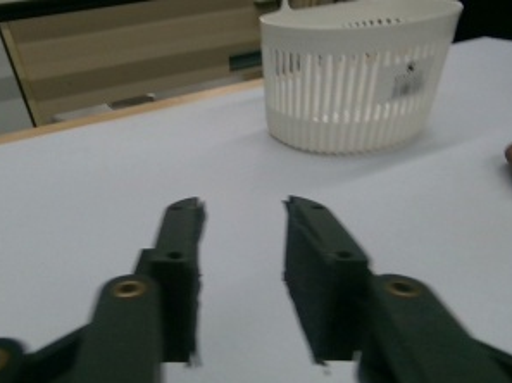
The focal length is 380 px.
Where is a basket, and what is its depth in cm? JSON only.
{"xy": [355, 52], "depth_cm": 26.3}
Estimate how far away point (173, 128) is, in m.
0.40
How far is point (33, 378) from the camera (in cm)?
6.2
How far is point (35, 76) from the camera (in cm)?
129.9
